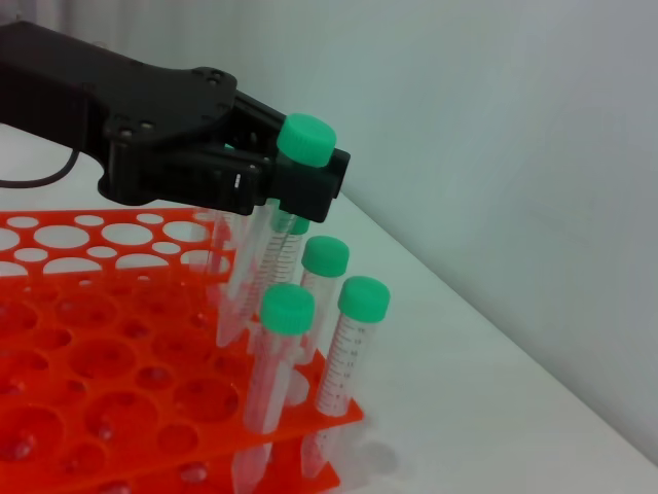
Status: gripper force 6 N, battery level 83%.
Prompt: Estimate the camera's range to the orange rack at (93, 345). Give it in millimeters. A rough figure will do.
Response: 291 millimetres

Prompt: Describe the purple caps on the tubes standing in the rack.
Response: The caps on the tubes are green, not purple.

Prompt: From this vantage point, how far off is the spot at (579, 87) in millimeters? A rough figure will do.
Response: 426 millimetres

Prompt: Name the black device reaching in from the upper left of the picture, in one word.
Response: Gripper

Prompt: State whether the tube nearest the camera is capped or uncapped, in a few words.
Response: It is capped.

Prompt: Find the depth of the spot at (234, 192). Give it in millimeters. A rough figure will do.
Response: 210 millimetres

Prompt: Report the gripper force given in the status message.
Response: 6 N

